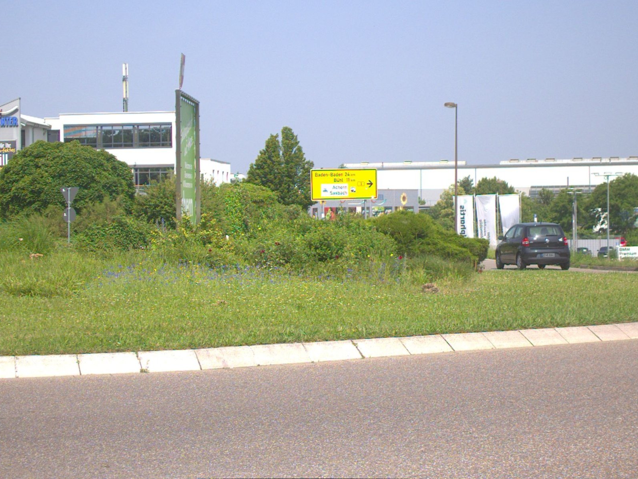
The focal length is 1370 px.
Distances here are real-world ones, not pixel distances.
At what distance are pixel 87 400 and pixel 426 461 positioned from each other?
3154 mm

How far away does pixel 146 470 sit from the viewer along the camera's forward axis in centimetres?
746

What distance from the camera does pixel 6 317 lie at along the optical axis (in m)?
13.9

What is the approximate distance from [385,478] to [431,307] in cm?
845

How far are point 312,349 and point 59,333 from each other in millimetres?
2367

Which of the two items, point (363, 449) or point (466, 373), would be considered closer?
point (363, 449)

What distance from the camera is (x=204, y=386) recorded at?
34.9ft

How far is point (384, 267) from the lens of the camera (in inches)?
726

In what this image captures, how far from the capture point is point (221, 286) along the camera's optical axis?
16787 millimetres

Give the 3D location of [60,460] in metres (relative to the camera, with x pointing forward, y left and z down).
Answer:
(7.74, 1.47, 1.25)

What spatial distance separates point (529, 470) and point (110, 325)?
6617 millimetres

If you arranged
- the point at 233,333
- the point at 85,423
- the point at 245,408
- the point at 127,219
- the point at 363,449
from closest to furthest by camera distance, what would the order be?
the point at 363,449 → the point at 85,423 → the point at 245,408 → the point at 233,333 → the point at 127,219

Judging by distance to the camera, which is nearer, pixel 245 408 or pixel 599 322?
pixel 245 408

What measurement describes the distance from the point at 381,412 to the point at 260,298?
705cm

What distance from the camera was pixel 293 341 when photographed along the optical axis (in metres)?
12.2

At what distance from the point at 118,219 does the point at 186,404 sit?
47523 mm

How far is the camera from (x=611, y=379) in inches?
436

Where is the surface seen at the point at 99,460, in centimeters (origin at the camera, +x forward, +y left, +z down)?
(777, 125, 125)

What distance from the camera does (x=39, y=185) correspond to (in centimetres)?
5918

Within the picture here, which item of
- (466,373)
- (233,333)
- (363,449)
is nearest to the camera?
(363,449)

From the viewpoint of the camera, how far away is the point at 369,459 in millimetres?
7888

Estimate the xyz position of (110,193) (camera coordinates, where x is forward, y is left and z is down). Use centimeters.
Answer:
(5904, 904, -196)
